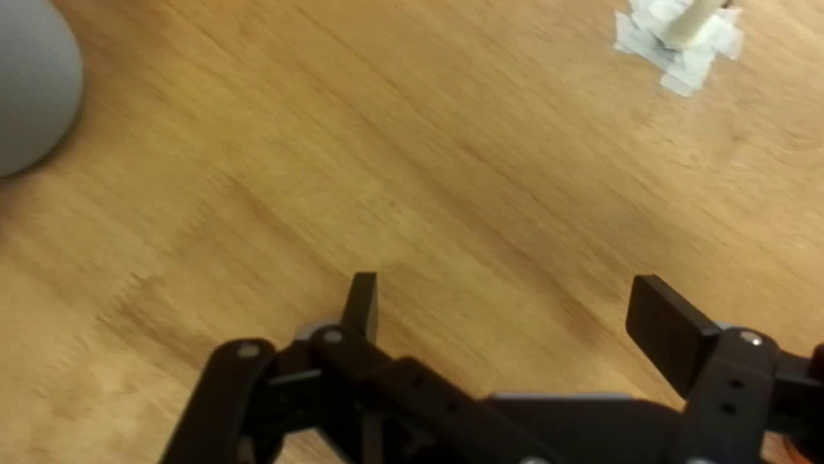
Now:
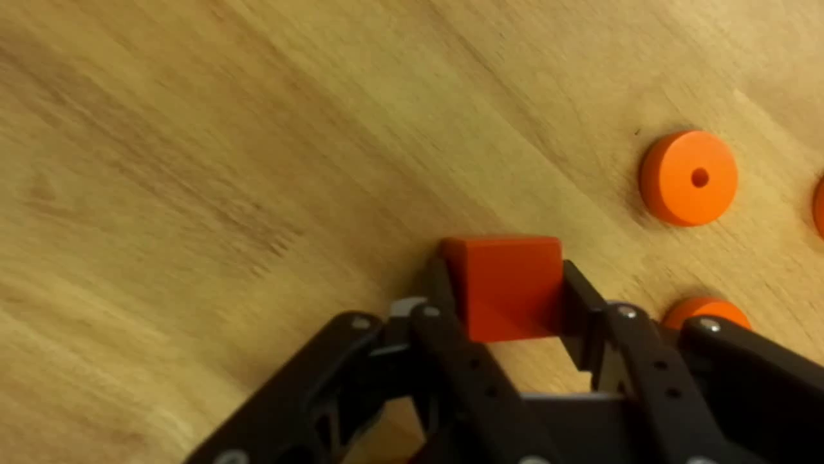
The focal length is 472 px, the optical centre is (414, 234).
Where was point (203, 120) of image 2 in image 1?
hidden
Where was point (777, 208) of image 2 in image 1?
out of view
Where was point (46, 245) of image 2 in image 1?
out of view
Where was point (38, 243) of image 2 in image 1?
out of view
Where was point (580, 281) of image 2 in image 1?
on the gripper
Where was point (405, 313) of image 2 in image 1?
on the gripper
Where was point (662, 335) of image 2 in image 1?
on the gripper
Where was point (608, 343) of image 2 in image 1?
on the gripper
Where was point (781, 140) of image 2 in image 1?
out of view
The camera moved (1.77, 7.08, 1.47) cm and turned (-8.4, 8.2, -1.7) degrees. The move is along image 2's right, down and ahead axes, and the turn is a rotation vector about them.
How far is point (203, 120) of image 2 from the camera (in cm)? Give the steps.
In image 1: hidden, so can't triangulate
Estimated depth ≈ 15.6 cm
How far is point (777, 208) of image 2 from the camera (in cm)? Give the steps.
In image 1: out of view, so can't triangulate
Estimated depth ≈ 19.9 cm
